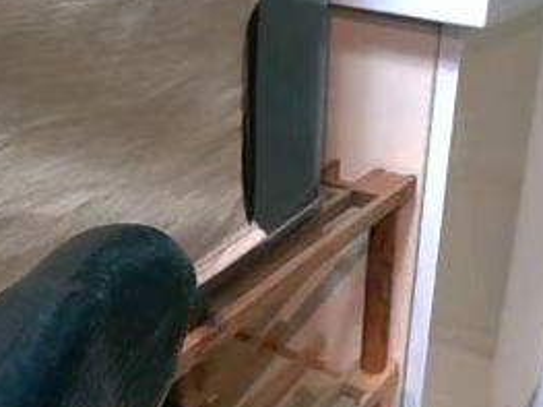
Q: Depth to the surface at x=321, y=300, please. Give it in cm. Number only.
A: 71.2
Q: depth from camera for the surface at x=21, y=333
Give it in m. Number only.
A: 0.073
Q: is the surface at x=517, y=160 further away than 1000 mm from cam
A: No
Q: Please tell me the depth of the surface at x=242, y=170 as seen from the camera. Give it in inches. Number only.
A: 18.3
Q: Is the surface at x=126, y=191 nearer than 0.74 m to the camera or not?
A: Yes
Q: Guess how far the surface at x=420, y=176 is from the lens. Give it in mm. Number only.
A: 679
